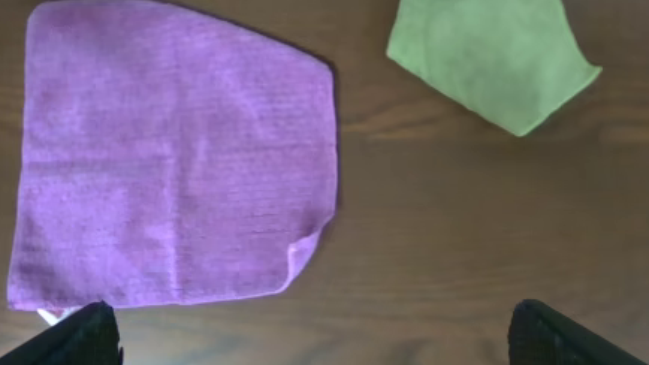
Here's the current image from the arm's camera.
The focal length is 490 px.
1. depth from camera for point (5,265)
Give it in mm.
That's 419 millimetres.
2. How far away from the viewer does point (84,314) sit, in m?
0.085 metres from the camera.
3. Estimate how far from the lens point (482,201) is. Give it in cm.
Around 45.4 centimetres.
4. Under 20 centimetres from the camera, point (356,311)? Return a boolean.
False
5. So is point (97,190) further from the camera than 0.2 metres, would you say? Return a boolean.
True
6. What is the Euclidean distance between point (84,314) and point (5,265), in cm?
Best guess: 41.4 centimetres.
